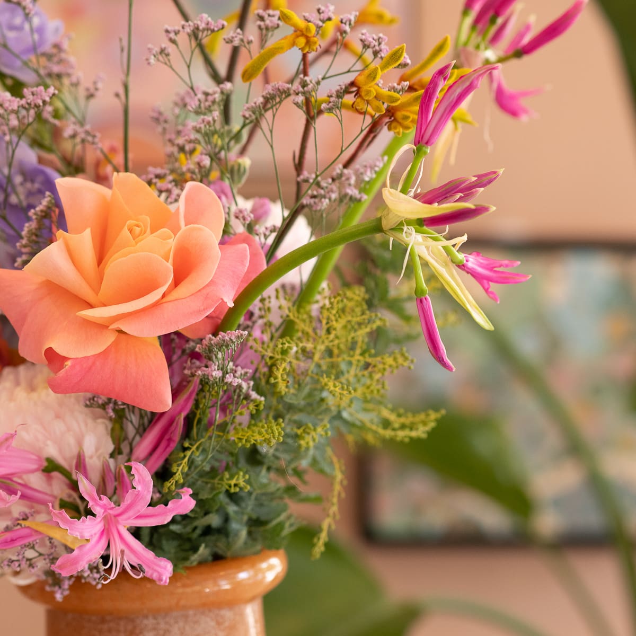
Operator: Q: distance between the thick green stem near column 350, row 220 and the thin brown stem near column 305, row 130, in centimeters? Number only.
Robot: 5.2
Operator: Identify the one closer to the camera: the pink petal near column 193, row 303 or the thick green stem near column 350, row 220.
Robot: pink petal
Operator: The thin brown stem near column 305, row 130 — depth, in centimeters? Number only.
Robot: 48.8
Operator: From the pink petal near column 193, row 303, how far is the rose petal near column 120, row 374, in centimeters? Number only.
Robot: 4.0
Operator: Judging from the image, how far is the point at column 139, row 390 from the point at column 109, row 279, in centimeters? Number only.
Robot: 4.7
Operator: Camera distance of the rose petal near column 120, row 374, in centimeters? Number only.
Robot: 44.1
Operator: what is distance of the point at column 109, row 279 to the camera
[centimeters] Number only.
Robot: 45.0
